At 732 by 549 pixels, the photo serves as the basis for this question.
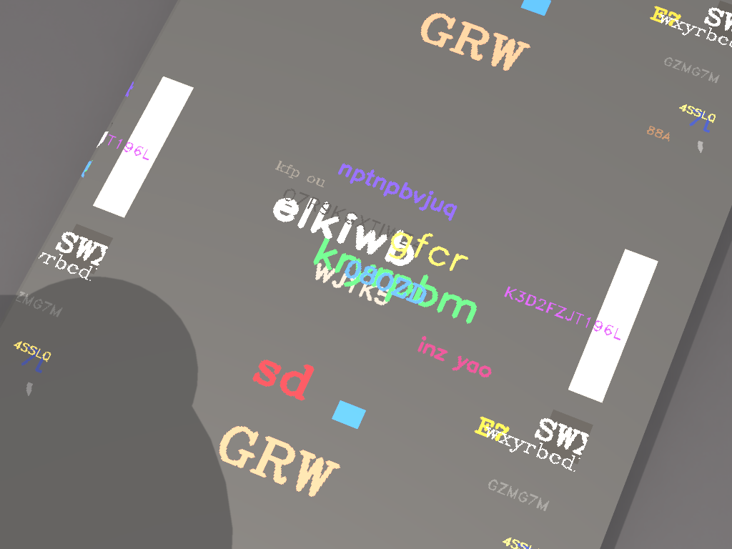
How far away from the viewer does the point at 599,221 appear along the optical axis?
46.7 cm

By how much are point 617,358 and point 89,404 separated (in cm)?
11.9

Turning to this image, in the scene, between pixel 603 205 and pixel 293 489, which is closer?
pixel 293 489

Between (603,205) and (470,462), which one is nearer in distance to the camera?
(470,462)

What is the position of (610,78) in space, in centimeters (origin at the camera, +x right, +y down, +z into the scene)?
(5.9, -4.7, 48.4)

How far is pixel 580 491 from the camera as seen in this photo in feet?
1.436

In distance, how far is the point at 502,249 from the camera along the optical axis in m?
0.463

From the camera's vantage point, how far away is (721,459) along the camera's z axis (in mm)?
454

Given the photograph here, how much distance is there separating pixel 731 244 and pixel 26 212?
169 millimetres

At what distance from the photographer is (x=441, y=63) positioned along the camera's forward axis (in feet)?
1.592

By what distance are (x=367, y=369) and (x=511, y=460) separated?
0.038 m

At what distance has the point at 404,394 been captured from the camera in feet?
1.467

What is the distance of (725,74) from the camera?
0.485 meters

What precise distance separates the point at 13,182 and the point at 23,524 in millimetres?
92

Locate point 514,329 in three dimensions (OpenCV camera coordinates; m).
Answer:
(0.034, 0.013, 0.454)

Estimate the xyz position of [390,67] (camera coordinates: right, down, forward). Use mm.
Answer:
(6, -50, 484)

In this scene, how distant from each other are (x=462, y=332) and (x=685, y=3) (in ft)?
0.349

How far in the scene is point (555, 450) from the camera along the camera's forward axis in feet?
1.450

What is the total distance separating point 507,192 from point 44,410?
0.119 meters

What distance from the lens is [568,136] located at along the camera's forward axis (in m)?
0.477
